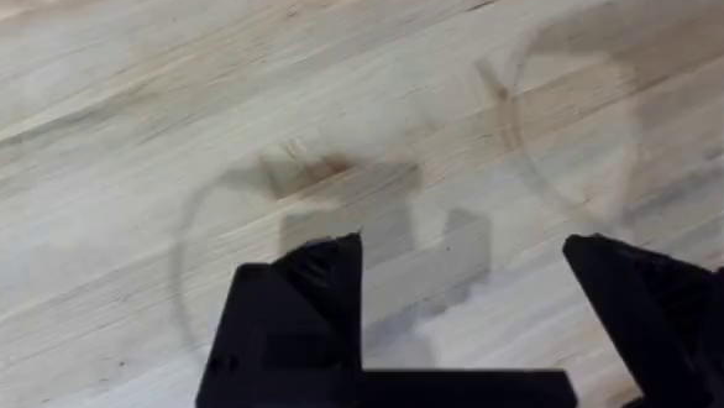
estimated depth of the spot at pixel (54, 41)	0.39 meters
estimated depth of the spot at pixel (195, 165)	0.40 meters
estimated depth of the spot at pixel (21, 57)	0.38 meters
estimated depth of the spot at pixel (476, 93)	0.42 meters
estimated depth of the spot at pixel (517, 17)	0.43 meters
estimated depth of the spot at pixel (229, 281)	0.40 meters
